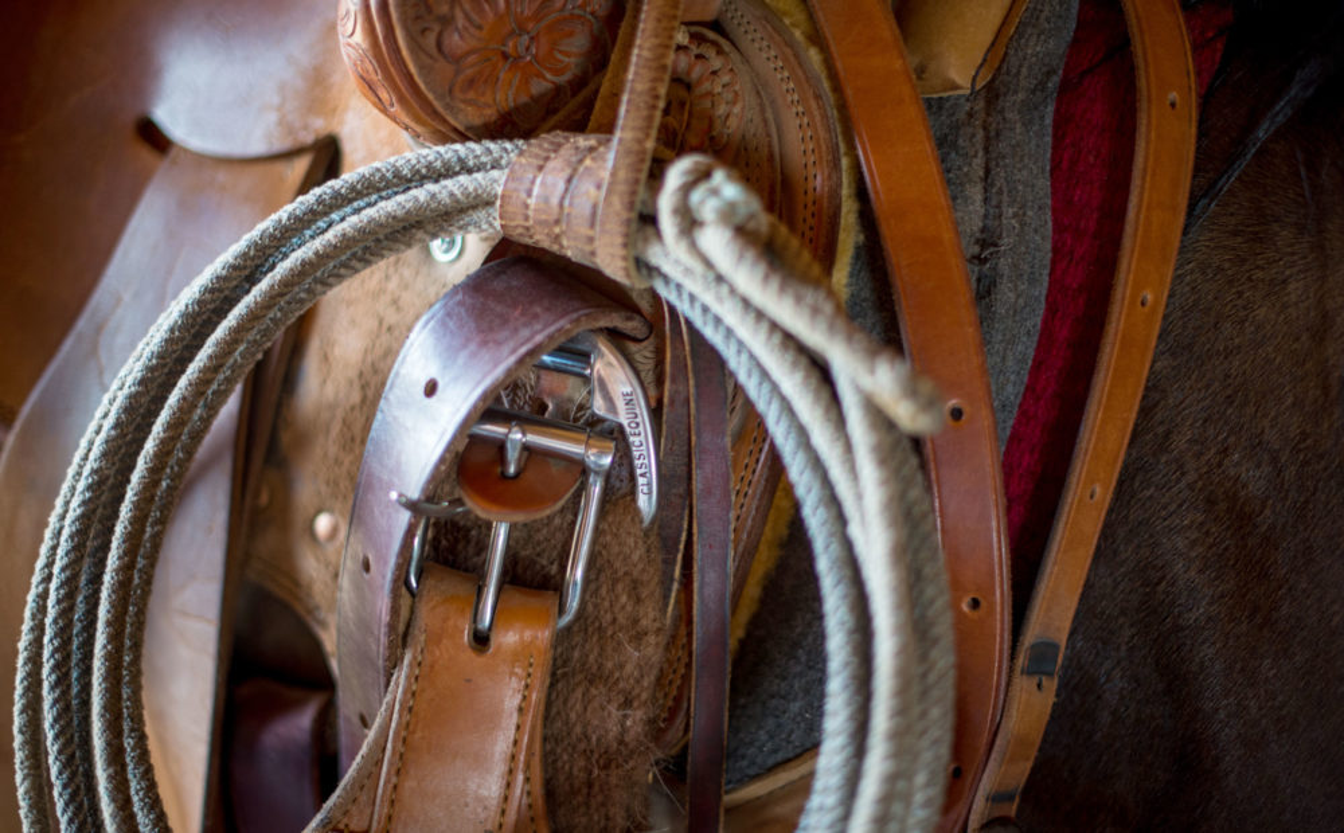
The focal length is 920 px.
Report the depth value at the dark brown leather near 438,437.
13.0 inches.
